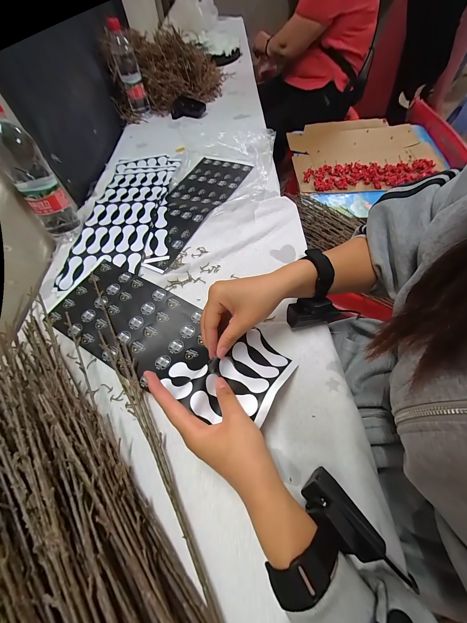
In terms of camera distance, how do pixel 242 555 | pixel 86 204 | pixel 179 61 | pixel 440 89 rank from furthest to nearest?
pixel 440 89 > pixel 179 61 > pixel 86 204 > pixel 242 555

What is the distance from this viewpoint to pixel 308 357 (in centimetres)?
32.9

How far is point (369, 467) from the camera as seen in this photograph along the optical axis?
26.4 centimetres

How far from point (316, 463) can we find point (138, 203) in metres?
0.576

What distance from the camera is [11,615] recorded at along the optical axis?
0.173 meters

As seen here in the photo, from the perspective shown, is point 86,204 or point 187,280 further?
point 86,204

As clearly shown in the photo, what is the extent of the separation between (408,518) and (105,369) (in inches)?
16.86

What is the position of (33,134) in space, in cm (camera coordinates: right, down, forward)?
(-39.6, -35.1, 46.0)

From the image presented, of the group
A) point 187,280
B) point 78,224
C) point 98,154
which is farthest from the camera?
point 98,154

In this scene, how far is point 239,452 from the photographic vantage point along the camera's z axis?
0.213 meters

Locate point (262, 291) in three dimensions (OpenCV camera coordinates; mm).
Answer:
(34, -23, 267)

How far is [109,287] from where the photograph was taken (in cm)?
40.1

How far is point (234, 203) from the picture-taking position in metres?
0.490

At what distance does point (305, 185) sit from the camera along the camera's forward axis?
88.4 centimetres

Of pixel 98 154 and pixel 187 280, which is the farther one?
pixel 98 154

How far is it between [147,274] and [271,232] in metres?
0.249

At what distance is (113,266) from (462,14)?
7.357 ft

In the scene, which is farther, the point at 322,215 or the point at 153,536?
the point at 322,215

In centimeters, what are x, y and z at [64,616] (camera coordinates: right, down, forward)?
(-12.7, 22.7, 17.3)

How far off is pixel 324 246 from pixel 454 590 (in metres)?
0.654

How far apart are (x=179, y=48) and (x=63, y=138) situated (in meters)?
0.578

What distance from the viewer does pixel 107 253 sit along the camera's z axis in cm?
44.4

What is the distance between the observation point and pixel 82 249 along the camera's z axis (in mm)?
452
